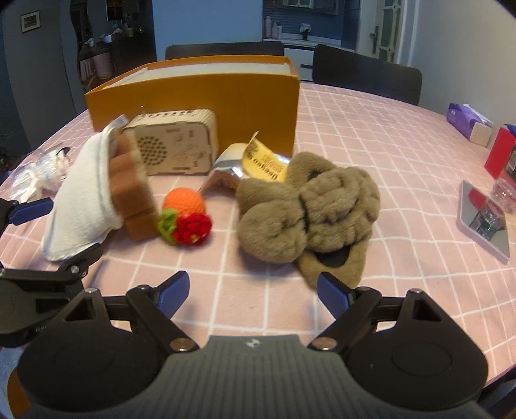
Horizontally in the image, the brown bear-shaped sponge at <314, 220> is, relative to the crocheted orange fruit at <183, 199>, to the right.
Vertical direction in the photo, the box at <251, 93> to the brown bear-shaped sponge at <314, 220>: down.
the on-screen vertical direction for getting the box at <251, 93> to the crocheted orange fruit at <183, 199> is down
